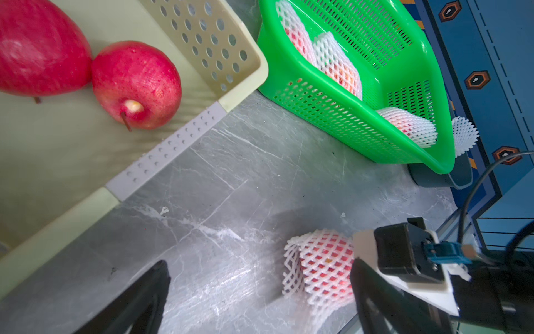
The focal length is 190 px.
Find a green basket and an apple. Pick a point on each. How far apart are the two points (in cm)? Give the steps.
Green basket: at (382, 41), depth ≈ 36.4 cm
Apple: at (136, 77), depth ≈ 12.7 cm
Gap across the image ≈ 36.5 cm
Depth gap = 36.4 − 12.7 = 23.7 cm
Straight-line distance = √(gap across the image² + depth gap²) = √(36.5² + 23.7²) = 43.5 cm
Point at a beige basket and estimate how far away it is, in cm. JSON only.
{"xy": [67, 150], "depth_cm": 14.6}
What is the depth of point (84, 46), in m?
0.13
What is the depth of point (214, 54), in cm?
18.2
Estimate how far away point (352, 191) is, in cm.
31.0
